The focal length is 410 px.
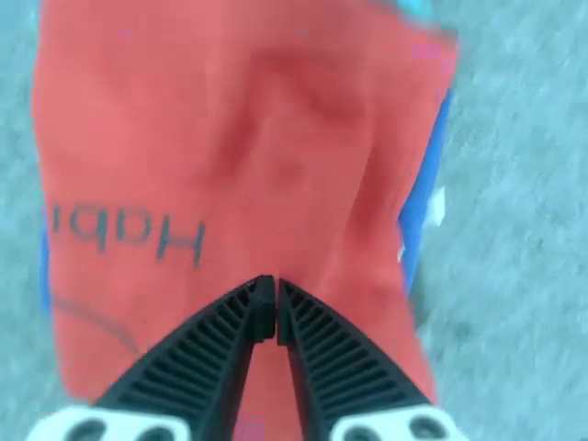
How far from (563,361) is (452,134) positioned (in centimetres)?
14.0

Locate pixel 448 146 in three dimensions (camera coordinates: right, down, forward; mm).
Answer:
(78, -40, 220)

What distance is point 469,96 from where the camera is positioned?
0.219 meters

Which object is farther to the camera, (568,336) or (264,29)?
(568,336)

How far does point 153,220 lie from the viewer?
0.524 feet

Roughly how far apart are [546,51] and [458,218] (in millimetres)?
99

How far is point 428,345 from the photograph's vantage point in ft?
0.743

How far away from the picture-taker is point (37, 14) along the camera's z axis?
0.208 m

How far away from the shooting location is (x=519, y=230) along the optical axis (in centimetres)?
22.5

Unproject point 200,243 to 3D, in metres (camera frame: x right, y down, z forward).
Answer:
(-0.039, 0.008, 0.159)

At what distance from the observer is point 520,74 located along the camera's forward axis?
220mm

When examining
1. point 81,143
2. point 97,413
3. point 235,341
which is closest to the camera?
point 97,413

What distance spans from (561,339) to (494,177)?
9.7 cm

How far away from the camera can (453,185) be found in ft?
0.730

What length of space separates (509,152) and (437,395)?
0.138 metres

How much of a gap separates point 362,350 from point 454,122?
0.161 metres

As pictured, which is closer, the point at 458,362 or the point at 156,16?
the point at 156,16

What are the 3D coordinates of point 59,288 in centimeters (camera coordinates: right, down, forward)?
(-9.7, 2.7, 16.6)

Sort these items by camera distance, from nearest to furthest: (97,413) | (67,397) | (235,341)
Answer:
(97,413), (235,341), (67,397)

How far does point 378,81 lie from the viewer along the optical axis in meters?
0.166

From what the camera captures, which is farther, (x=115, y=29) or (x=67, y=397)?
(x=67, y=397)

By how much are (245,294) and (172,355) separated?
0.110 ft

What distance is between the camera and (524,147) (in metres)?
0.223
